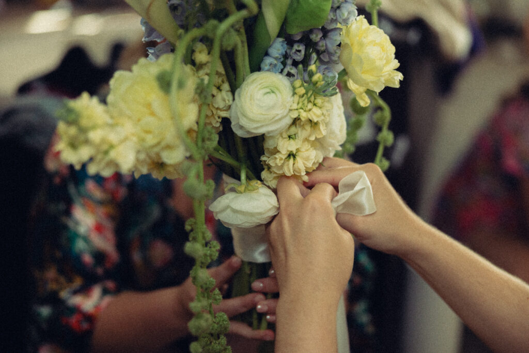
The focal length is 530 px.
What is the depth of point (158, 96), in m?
0.369
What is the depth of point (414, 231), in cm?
53.2
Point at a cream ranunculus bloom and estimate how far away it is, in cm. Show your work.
Pixel: (368, 59)
Edges: (357, 17), (376, 91)
Span in the image = sqrt((376 - 357)**2 + (91 - 17)**2) = 76 px
Real span ~ 6.2 cm
Distance from the camera = focal length * real span / span in the image = 530 * 6.2 / 76 = 43.2 cm
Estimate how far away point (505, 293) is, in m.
0.539
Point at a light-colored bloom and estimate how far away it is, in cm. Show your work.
Pixel: (153, 113)
Edges: (143, 59), (163, 175)
Span in the image = sqrt((163 - 143)**2 + (175 - 59)**2) = 118 px
Real span ~ 8.4 cm
Distance from the camera = focal length * real span / span in the image = 530 * 8.4 / 118 = 37.7 cm
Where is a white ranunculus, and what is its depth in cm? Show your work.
Pixel: (246, 208)
Edges: (213, 212), (279, 203)
Span in the image = sqrt((279 - 213)**2 + (212 - 203)**2) = 67 px
Real span ~ 5.7 cm
Distance from the camera = focal length * real span / span in the image = 530 * 5.7 / 67 = 45.1 cm
